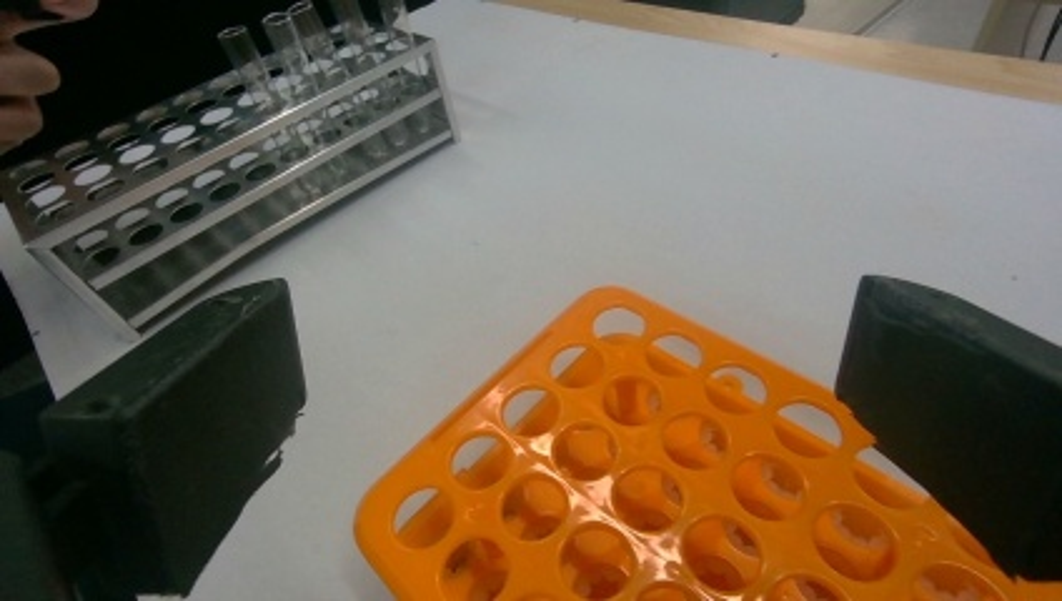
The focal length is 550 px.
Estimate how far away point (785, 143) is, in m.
0.333
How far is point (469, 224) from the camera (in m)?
0.324
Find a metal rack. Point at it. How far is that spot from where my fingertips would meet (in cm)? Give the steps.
Where the fingertips would meet: pixel (572, 342), depth ~ 11.2 cm
Metal rack: pixel (111, 189), depth ~ 27.7 cm
Ahead = object depth - fingertip depth = 27.7 - 11.2 = 16.5 cm
Right of the fingertips ~ -22.3 cm
Down from the fingertips ~ -6.6 cm
Straight-line distance = sqrt(ahead**2 + right**2 + down**2) = sqrt(16.5**2 + (-22.3)**2 + (-6.6)**2) = 28.5 cm
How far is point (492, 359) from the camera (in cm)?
25.2
